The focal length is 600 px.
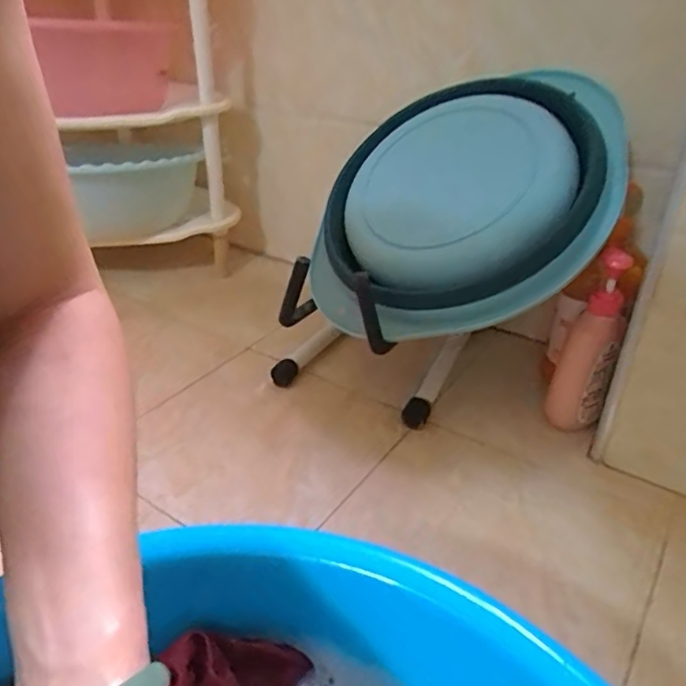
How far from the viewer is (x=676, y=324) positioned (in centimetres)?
58.8

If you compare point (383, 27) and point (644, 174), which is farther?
point (383, 27)

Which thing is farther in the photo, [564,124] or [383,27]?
[383,27]

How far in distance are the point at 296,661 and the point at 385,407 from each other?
0.443m

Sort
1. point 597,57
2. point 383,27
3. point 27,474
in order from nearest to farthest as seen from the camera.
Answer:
point 27,474
point 597,57
point 383,27

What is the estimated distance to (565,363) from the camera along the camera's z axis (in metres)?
0.738

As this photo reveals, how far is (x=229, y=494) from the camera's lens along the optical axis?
650mm

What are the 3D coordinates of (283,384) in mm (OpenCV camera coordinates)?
(-84, 58, 835)

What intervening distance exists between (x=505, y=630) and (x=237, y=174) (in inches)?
38.65

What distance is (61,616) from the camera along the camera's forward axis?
0.237 m

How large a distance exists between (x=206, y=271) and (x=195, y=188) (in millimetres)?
154

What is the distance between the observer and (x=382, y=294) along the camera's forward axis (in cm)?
66.6

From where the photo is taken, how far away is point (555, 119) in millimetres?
664

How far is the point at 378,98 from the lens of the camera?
0.888m

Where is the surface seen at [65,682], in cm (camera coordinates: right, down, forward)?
(-10.3, 12.7, 22.2)

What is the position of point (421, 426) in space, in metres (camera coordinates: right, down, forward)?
(0.097, 0.103, 0.733)

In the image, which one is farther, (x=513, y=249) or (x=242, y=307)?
(x=242, y=307)

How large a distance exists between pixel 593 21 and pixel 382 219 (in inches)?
13.89

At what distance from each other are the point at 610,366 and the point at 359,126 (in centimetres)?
51.5

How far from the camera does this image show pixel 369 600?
0.375 m

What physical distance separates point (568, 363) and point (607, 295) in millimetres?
102

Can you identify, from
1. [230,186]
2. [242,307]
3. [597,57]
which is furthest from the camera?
[230,186]

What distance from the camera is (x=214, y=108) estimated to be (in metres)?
0.953
